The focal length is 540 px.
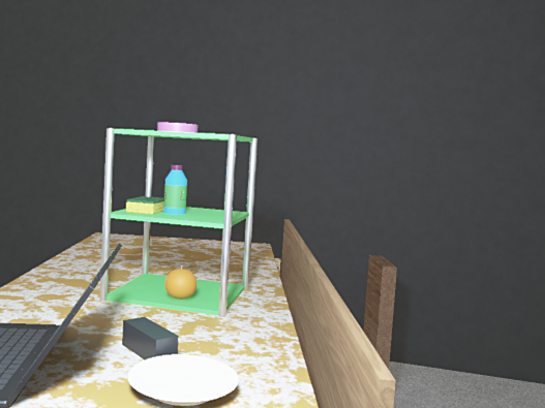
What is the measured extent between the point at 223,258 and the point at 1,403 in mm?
587

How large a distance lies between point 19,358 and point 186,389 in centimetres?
29.8

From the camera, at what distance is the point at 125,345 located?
3.359 ft

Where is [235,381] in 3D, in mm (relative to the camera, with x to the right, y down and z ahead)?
(-60, 283, 869)

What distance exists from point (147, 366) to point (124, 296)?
0.442 m

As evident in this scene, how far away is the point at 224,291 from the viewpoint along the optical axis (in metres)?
1.252

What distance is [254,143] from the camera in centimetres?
148.1

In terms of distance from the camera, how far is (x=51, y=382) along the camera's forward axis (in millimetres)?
850

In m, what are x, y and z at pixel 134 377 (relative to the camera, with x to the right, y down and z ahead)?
(-0.219, 0.277, 0.856)

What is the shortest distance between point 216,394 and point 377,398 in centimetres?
25.8

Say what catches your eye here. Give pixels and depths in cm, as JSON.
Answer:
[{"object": "bottle", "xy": [175, 191], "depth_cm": 135.1}, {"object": "plate", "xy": [183, 379], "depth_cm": 90.0}, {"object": "sponge", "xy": [145, 205], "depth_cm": 132.6}, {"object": "block", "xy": [148, 339], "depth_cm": 96.1}]

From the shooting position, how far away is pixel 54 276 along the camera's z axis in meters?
1.492

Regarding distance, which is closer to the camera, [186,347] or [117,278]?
[186,347]

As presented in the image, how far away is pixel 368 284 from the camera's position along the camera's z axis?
2802 mm

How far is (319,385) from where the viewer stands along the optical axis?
3.909 feet

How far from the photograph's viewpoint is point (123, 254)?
185.1 centimetres
